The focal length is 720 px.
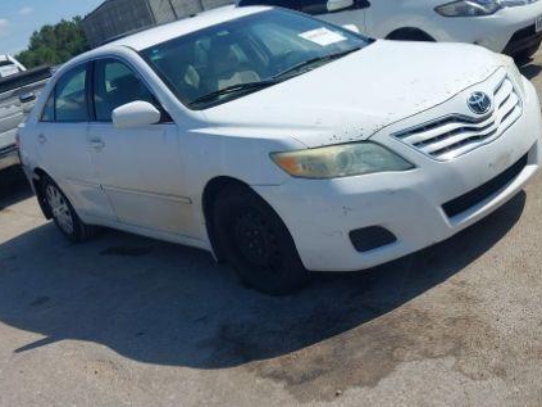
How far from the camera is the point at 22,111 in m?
10.1

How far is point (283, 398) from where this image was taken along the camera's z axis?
3408 mm

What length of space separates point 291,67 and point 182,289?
172 cm

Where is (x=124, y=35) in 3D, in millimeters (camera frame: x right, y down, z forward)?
(-1400, -1611, 6968)

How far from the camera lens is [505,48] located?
24.6ft

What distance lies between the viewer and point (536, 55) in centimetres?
894

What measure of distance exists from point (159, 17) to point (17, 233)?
4577 cm

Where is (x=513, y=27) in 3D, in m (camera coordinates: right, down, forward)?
(2.54, -1.84, 7.43)

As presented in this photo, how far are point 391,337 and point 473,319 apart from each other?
42 centimetres

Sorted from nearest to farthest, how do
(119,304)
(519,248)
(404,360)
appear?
1. (404,360)
2. (519,248)
3. (119,304)

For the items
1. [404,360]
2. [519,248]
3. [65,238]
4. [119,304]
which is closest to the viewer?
[404,360]

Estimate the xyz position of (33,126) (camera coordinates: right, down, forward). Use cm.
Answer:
(-225, -73, 694)

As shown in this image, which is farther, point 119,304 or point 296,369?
point 119,304

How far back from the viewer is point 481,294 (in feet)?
12.3

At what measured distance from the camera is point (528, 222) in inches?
172

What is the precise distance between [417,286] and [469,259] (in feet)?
1.22

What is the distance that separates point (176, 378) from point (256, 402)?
64 centimetres

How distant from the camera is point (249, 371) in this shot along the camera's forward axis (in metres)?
3.74

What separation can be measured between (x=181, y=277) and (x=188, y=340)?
3.54 feet

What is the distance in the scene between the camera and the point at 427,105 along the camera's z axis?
3.91 meters

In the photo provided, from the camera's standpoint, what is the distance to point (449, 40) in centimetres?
761

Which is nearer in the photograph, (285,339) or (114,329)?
(285,339)

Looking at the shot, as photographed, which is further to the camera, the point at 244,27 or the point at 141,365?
the point at 244,27
